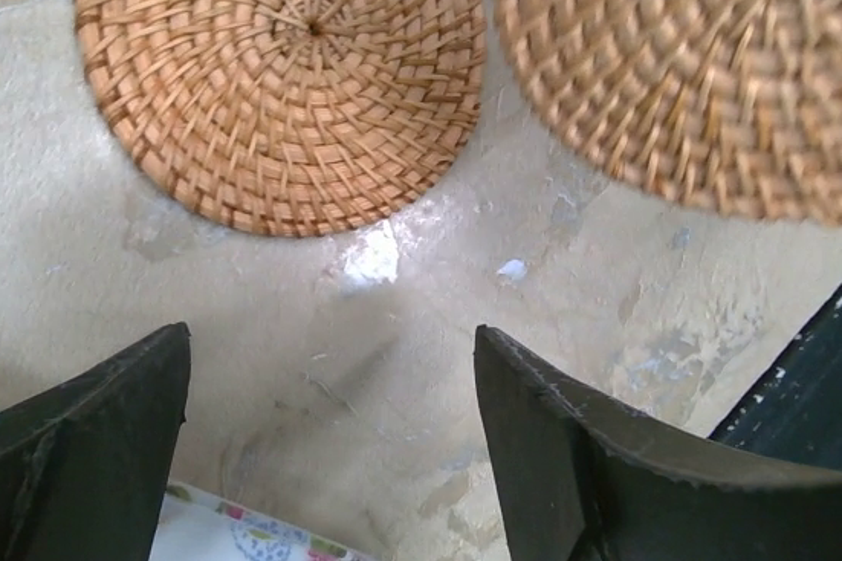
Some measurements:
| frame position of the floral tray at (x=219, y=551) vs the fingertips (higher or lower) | lower |
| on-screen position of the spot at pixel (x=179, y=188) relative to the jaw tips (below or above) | above |
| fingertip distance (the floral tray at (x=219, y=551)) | 6.6 centimeters |
